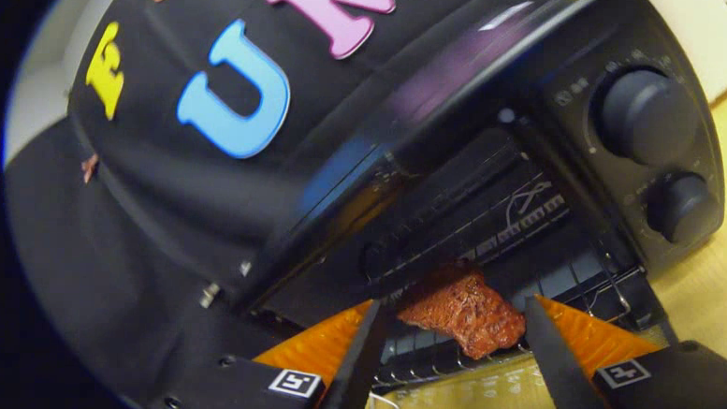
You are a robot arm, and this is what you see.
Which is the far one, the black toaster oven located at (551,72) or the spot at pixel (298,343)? spot at pixel (298,343)
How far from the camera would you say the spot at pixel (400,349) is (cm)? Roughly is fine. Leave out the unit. 26
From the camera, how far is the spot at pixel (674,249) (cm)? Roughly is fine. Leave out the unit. 10
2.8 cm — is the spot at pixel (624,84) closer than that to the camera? No
